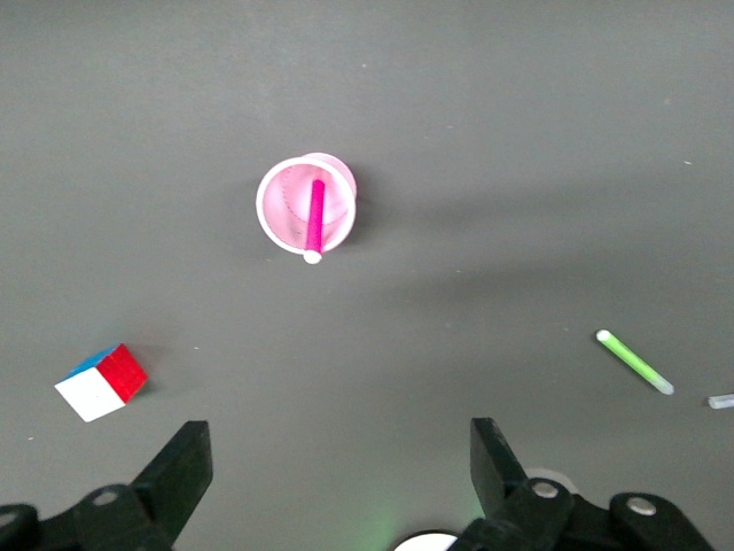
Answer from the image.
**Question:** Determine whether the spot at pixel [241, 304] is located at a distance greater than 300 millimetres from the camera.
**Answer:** yes

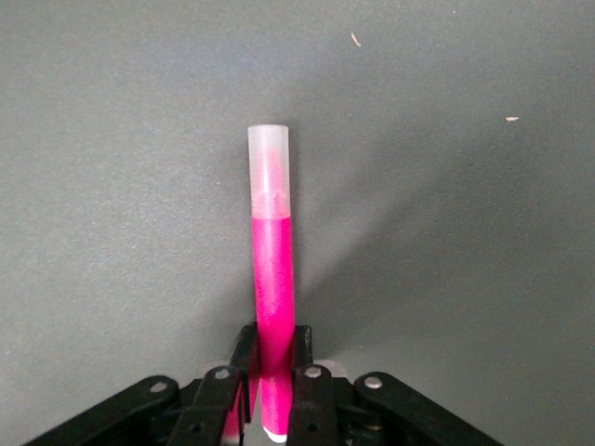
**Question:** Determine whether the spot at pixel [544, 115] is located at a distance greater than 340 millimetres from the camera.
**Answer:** no

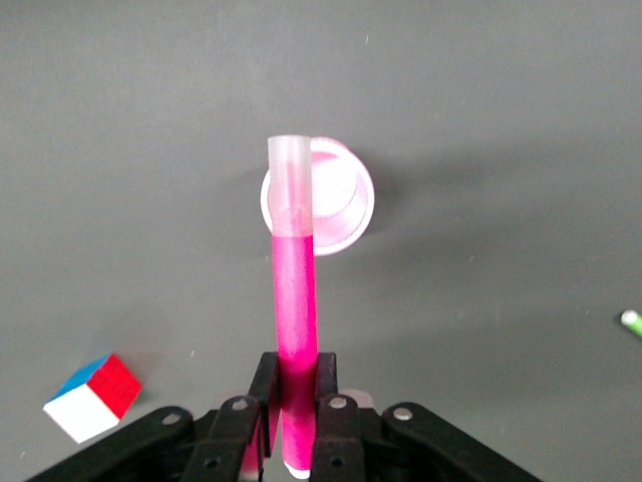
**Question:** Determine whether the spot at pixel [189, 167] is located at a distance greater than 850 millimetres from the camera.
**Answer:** no

